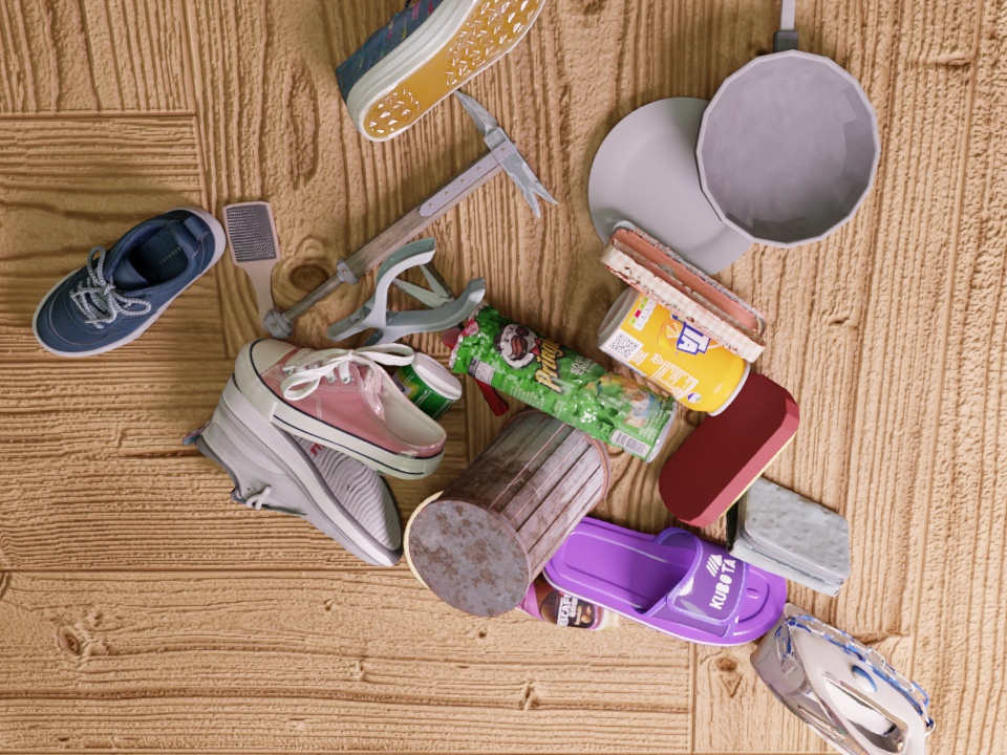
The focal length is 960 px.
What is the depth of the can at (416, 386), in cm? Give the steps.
Edges: (370, 346), (445, 412)
Actual span parallel to the image plane ≈ 10.2 cm
Apparent span = sqrt((445 - 370)^2 + (412 - 346)^2) = 100 px
Distance from the camera = focal length * actual span / apparent span = 960 * 10.2 / 100 = 97.9 cm
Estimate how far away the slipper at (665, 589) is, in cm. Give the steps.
Edges: (566, 538), (774, 625)
Actual span parallel to the image plane ≈ 23.6 cm
Apparent span = sqrt((774 - 566)^2 + (625 - 538)^2) = 225 px
Distance from the camera = focal length * actual span / apparent span = 960 * 23.6 / 225 = 100.7 cm
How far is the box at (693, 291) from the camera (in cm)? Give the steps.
Edges: (609, 240), (764, 343)
Actual span parallel to the image plane ≈ 18.1 cm
Apparent span = sqrt((764 - 609)^2 + (343 - 240)^2) = 186 px
Distance from the camera = focal length * actual span / apparent span = 960 * 18.1 / 186 = 93.4 cm
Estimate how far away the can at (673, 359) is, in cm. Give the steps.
Edges: (608, 311), (736, 397)
Actual span parallel to the image plane ≈ 15.4 cm
Apparent span = sqrt((736 - 608)^2 + (397 - 311)^2) = 154 px
Distance from the camera = focal length * actual span / apparent span = 960 * 15.4 / 154 = 96.0 cm
